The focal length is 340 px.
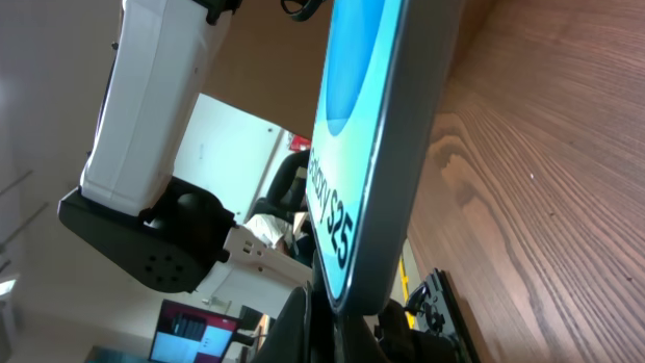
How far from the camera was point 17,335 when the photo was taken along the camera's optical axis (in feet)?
11.502

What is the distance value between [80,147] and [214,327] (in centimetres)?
209.2

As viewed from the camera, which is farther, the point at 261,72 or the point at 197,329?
the point at 197,329

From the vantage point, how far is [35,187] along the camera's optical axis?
9.399ft

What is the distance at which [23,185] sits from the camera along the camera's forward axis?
286.4 cm

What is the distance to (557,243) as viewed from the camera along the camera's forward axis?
378 mm

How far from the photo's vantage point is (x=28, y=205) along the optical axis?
295.6 cm

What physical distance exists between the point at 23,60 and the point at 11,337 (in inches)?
115.77

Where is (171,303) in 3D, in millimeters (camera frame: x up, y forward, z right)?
(-536, 1480, -667)

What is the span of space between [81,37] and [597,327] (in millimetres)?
3059

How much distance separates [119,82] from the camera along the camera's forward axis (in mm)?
230

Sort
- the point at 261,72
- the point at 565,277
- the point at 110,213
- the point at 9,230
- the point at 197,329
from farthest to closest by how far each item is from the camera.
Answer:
1. the point at 9,230
2. the point at 197,329
3. the point at 261,72
4. the point at 565,277
5. the point at 110,213

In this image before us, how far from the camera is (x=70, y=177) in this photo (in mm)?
2806

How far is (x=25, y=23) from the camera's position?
2.298 meters

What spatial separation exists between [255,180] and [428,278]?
7.647 feet

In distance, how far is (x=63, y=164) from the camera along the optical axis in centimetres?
277.1

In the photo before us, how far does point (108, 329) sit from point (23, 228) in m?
1.327

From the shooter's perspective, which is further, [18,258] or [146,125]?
[18,258]

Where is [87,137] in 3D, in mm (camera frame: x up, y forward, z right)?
(348, 2663, -1872)

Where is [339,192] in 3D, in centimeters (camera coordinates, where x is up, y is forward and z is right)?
(-0.2, 6.1, 0.3)

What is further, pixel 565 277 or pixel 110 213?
pixel 565 277

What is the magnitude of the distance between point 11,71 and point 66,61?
40.7 cm

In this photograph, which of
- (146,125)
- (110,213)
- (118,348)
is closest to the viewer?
(146,125)
